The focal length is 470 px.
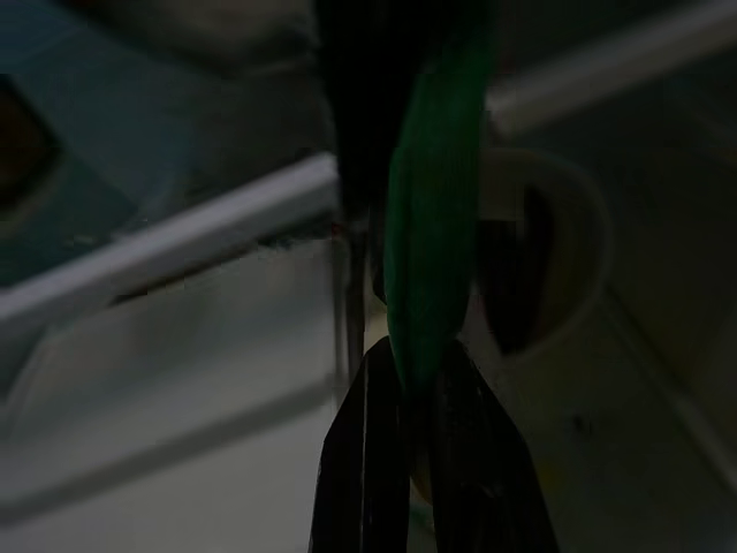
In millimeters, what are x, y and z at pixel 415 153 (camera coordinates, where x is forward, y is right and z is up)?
(66, 7, 17)

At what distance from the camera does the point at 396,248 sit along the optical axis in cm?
7.1

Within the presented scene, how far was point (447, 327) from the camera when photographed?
0.252 ft

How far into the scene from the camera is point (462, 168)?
67mm

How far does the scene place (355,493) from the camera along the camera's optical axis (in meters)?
0.064

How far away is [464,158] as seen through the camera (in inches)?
2.62

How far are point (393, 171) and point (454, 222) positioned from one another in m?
0.012

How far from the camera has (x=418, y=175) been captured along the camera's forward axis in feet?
0.219

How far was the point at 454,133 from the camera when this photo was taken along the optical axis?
0.066 meters

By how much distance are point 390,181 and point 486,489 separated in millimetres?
45

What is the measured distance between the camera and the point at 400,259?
0.072m

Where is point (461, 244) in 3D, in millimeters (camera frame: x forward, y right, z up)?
(71, 14, 4)

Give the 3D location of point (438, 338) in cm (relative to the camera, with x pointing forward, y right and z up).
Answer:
(7.7, 1.1, -1.1)

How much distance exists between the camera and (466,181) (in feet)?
0.222

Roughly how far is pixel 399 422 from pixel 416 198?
0.115ft
